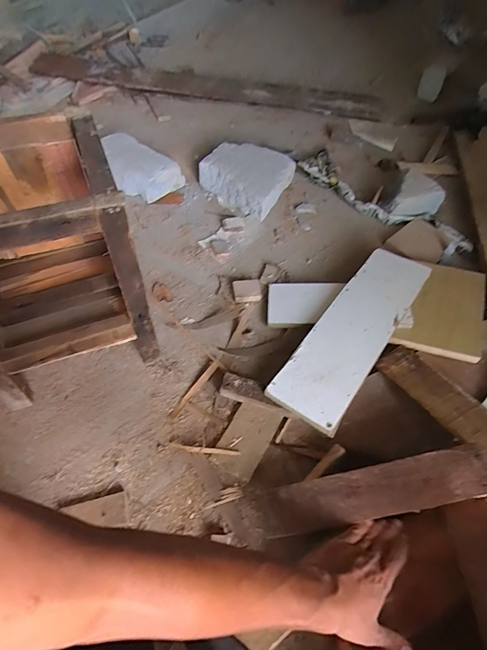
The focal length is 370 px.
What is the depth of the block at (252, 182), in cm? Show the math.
Endpoints: (204, 157), (273, 207)
Physical size ≈ 21.3 cm
Size in the image = √((273 − 204)² + (207 − 157)²) = 85 px
Depth = focal length × physical size / size in the image = 370 × 21.3 / 85 = 92.7 cm
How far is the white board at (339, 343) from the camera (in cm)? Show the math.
Endpoints: (395, 254), (297, 416)
Physical size ≈ 33.9 cm
Size in the image = √((395 − 297)² + (416 − 254)²) = 189 px
Depth = focal length × physical size / size in the image = 370 × 33.9 / 189 = 66.4 cm
